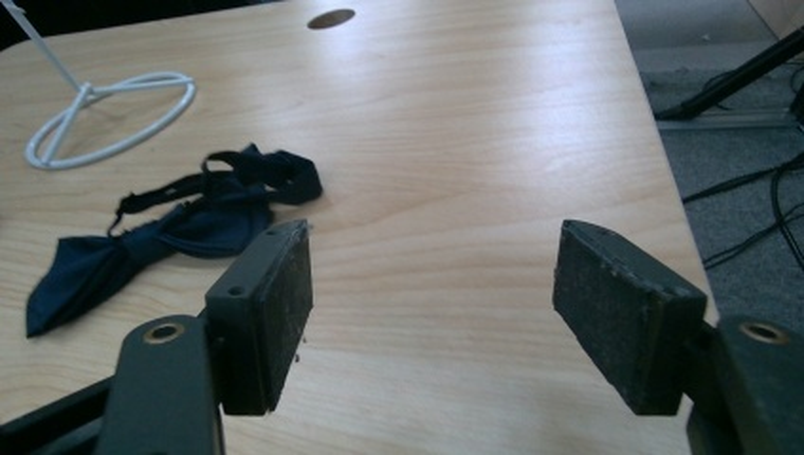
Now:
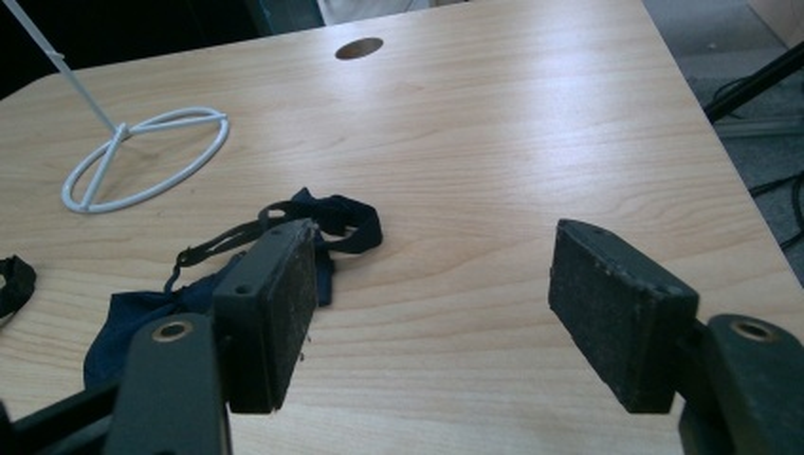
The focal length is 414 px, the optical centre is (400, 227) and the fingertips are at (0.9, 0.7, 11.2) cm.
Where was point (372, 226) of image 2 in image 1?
[310, 179]
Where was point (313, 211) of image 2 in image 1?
[259, 165]
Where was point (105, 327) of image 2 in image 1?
[51, 270]
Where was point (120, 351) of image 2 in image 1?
[61, 289]
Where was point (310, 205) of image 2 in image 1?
[256, 160]
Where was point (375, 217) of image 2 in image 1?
[314, 171]
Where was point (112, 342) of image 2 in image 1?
[54, 281]
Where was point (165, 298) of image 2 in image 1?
[107, 241]
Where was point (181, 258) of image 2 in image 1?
[123, 204]
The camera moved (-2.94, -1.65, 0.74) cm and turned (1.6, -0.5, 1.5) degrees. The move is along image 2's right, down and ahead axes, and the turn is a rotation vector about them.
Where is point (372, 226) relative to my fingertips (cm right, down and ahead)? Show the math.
In image 1: (310, 179)
Lens distortion: small
Without the rotation = (310, 179) rotated by (-1.6, 0.5, -1.5) degrees = (313, 193)
Parallax in x = 313 - 372 = -59 px
Pixels from centre = 313 - 400 = -87 px
Depth = (focal length × move right - pixels from centre × move ahead) / parallax = (414 × (-2.94) - (-87) × 0.74) / (-59) = (-1217.16 - (-64.38)) / (-59) = -1152.78 / (-59) = 19.5 cm
Right of the camera = (x - centre x) × depth / focal length = (372 - 400) × 19.5 / 414 = -1.3 cm
Down from the camera = (y - centre y) × depth / focal length = (226 - 227) × 19.5 / 414 = 0.0 cm
From the fingertips = (right, down, depth) - fingertips = (-1.3, 0.0, 19.5) - (0.9, 0.7, 11.2) = (-2.2, -0.7, 8.3) cm
Would closing now pinch that exact spot? no
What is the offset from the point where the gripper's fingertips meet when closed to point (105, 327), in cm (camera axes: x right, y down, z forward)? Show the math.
In image 1: (51, 270)
Lens distortion: small
Without the rotation = (51, 270) rotated by (-1.6, 0.5, -1.5) degrees = (57, 290)
Parallax in x = 57 - 105 = -48 px
Pixels from centre = 57 - 400 = -343 px
Depth = (focal length × move right - pixels from centre × move ahead) / parallax = (414 × (-2.94) - (-343) × 0.74) / (-48) = (-1217.16 - (-253.82)) / (-48) = -963.34 / (-48) = 20.1 cm
Right of the camera ≈ -14.5 cm
Down from the camera ≈ 4.9 cm
From the fingertips = (right, down, depth) - fingertips = (-14.5, 4.9, 20.1) - (0.9, 0.7, 11.2) = (-15.4, 4.2, 8.9) cm
Would closing now pinch that exact spot? no
